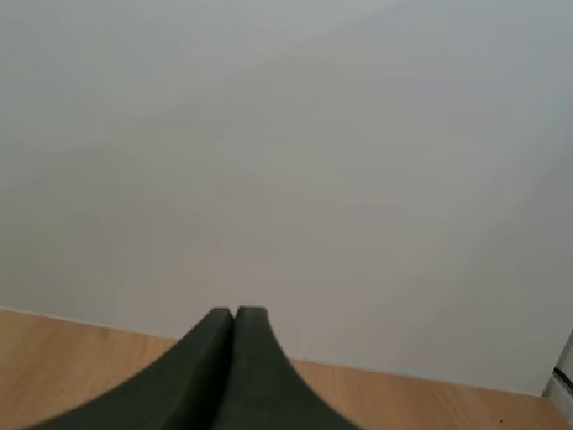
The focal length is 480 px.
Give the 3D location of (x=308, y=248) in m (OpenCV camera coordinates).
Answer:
(0.023, 0.036, 0.515)

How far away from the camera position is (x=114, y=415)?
6.2 centimetres

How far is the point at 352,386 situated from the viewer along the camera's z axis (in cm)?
54.0

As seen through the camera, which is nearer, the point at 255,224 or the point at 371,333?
the point at 255,224

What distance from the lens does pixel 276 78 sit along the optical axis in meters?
0.450

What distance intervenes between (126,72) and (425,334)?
16.95 inches

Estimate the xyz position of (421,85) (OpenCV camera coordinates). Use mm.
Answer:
(132, -126, 459)

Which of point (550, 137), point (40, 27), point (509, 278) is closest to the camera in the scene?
point (40, 27)

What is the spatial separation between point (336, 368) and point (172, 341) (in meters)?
0.190

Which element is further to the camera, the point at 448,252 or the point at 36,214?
the point at 448,252

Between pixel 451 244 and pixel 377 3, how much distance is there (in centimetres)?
26.3

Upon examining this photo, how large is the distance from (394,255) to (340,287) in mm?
69

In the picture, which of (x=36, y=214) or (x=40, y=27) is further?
(x=36, y=214)

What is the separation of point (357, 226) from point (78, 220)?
28.9cm

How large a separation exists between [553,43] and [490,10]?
2.91 inches

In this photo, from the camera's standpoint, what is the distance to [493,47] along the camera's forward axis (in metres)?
0.451

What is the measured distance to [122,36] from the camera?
0.429m

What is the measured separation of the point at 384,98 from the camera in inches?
18.18

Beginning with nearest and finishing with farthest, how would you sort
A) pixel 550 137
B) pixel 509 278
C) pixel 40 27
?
pixel 40 27, pixel 550 137, pixel 509 278

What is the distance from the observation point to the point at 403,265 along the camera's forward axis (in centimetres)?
52.8

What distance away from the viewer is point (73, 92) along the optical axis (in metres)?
0.445

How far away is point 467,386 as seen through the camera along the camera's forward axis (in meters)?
0.587

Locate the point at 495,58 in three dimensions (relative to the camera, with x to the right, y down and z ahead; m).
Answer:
(0.203, -0.152, 0.455)
